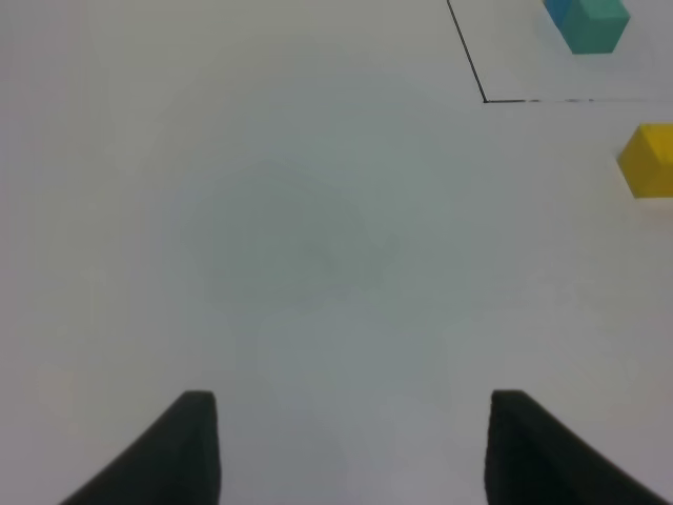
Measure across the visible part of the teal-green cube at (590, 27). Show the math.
Physical span: about 5.6 cm
Opposite edges: (561, 27), (624, 27)
Span in pixels = 624 - 561 = 63 px
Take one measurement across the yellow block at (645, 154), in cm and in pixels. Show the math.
Physical span: about 5.3 cm
Opposite edges: (645, 124), (645, 197)
Span in pixels = 197 - 124 = 73 px
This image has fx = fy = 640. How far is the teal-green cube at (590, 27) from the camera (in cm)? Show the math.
Distance from the camera = focal length * physical span / span in pixels = 640 * 5.6 / 63 = 56.9 cm
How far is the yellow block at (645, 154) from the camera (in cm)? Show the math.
Distance from the camera = focal length * physical span / span in pixels = 640 * 5.3 / 73 = 46.5 cm
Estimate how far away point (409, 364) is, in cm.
38.5
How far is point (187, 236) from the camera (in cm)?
43.5
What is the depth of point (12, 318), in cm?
38.6
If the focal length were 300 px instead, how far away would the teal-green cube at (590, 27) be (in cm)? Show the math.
Distance from the camera = focal length * physical span / span in pixels = 300 * 5.6 / 63 = 26.7 cm
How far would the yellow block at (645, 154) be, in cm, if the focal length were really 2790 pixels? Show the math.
Distance from the camera = focal length * physical span / span in pixels = 2790 * 5.3 / 73 = 202.6 cm
